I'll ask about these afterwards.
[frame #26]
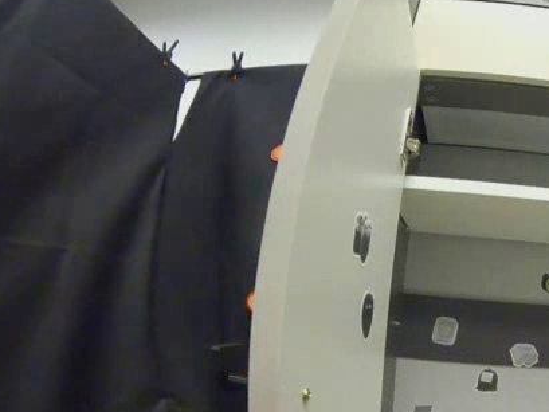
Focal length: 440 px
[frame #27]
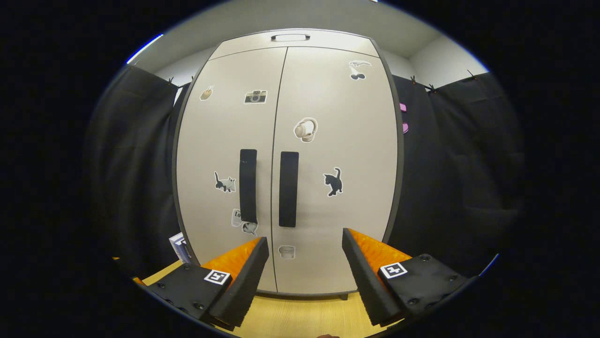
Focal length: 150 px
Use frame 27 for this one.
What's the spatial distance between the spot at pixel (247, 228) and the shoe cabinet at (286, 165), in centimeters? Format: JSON {"estimate_cm": 18.5}
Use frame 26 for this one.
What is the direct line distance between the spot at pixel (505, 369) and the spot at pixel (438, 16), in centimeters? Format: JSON {"estimate_cm": 63.4}
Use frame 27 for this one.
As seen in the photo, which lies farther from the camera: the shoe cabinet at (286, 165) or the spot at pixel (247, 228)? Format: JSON {"estimate": "spot at pixel (247, 228)"}
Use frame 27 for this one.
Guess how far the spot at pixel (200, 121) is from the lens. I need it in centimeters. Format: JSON {"estimate_cm": 27.0}
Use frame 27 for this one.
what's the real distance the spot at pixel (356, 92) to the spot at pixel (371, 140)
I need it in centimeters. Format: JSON {"estimate_cm": 12.0}
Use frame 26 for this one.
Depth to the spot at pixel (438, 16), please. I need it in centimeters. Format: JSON {"estimate_cm": 50.6}
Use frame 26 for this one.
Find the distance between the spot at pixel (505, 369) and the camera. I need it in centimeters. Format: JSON {"estimate_cm": 57.7}
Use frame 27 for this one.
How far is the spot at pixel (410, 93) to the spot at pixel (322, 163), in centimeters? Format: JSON {"estimate_cm": 95.9}
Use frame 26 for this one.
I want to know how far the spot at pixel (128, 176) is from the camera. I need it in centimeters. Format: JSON {"estimate_cm": 101.1}
